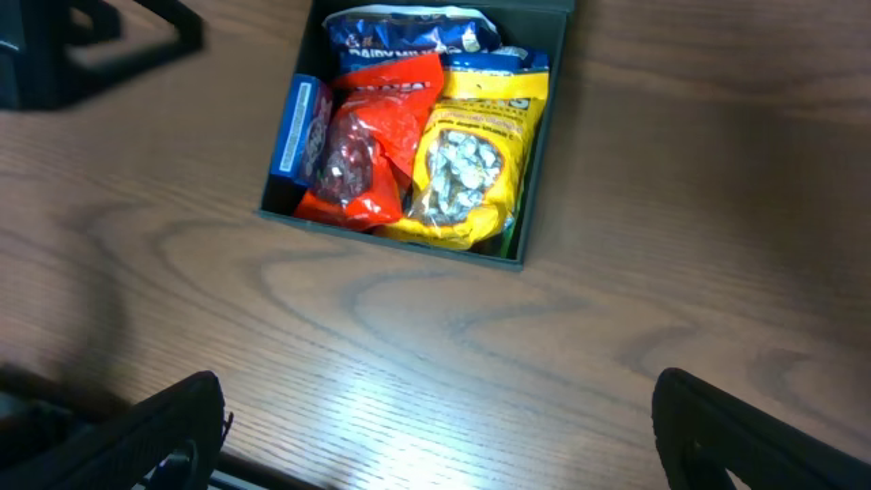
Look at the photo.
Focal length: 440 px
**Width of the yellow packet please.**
80 mm.

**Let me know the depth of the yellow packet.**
320 mm.

